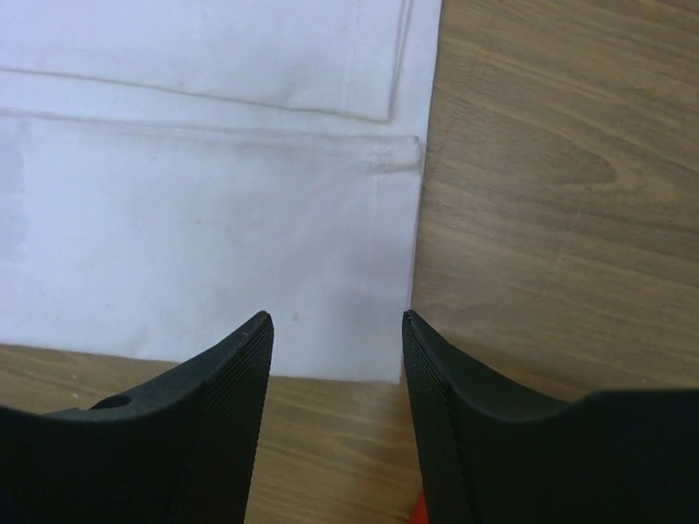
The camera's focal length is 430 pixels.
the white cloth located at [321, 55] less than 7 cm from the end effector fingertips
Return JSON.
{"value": false}
